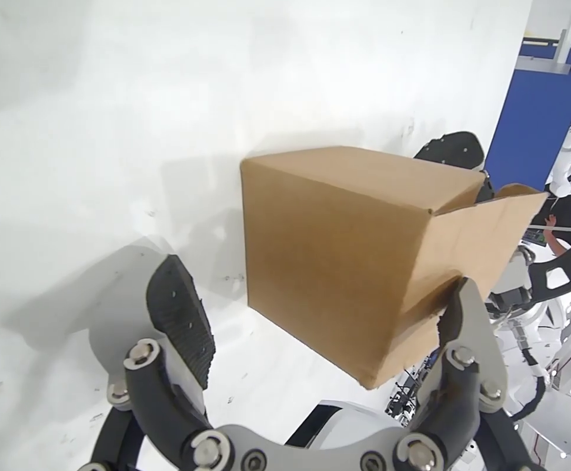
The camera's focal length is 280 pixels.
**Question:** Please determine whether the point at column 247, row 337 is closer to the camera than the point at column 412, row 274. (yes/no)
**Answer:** No

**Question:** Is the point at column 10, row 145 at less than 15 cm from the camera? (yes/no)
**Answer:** Yes

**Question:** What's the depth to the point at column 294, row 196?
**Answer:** Maybe 10.8 cm.

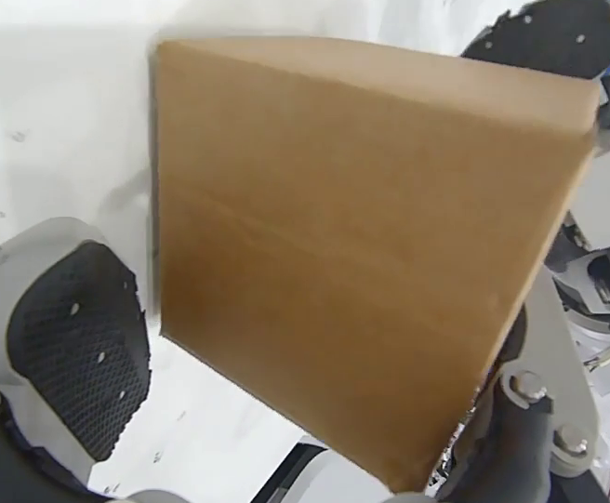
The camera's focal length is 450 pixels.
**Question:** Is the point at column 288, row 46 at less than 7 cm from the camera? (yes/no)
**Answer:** No

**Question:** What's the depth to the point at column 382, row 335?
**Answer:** Maybe 8.4 cm.

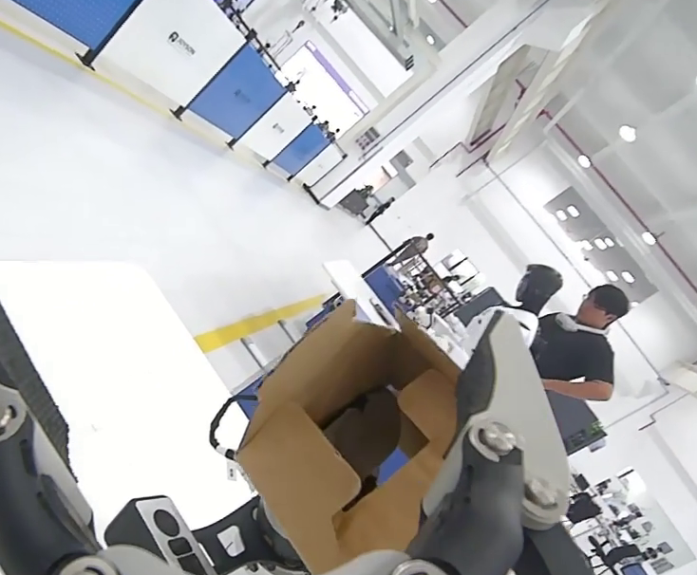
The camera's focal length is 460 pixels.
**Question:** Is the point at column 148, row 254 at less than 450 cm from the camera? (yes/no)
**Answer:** Yes

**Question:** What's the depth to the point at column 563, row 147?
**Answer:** Maybe 699.0 cm.

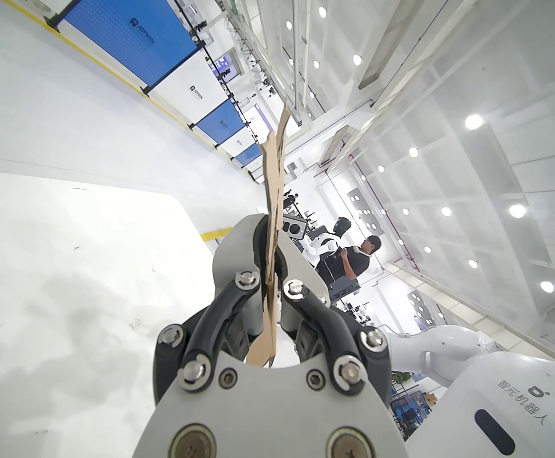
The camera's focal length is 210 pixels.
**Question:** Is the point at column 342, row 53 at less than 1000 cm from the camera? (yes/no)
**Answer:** Yes

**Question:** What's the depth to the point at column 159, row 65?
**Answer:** Maybe 268.8 cm.

